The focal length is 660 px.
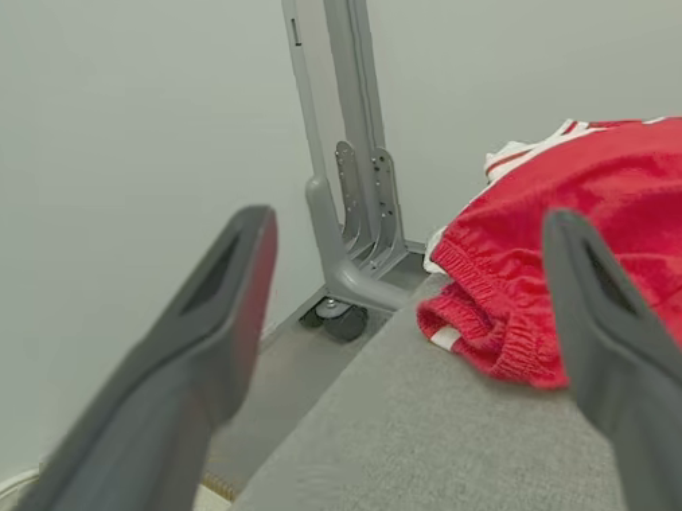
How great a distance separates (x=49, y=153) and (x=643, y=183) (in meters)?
0.491

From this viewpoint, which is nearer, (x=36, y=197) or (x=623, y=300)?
(x=623, y=300)

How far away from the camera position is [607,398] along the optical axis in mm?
80

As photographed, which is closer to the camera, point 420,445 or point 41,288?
point 420,445

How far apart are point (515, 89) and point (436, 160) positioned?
17.3 centimetres

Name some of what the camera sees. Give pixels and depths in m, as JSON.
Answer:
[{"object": "garment", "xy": [666, 230], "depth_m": 0.348}]

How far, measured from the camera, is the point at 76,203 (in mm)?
622

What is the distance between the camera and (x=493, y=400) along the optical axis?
0.336 m

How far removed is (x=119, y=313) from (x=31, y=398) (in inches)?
4.31

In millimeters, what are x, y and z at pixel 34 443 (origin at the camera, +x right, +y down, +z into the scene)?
(-284, 173, 646)

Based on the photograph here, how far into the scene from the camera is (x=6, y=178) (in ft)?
1.858

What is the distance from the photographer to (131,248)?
68.4 centimetres

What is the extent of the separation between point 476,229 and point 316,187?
51.7 cm

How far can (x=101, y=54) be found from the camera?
2.008 feet

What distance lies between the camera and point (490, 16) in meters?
0.793

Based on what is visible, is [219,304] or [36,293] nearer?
[219,304]

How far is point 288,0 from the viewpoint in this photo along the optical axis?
2.640 feet

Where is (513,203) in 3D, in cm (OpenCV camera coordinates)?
(10.2, -3.1, 38.3)
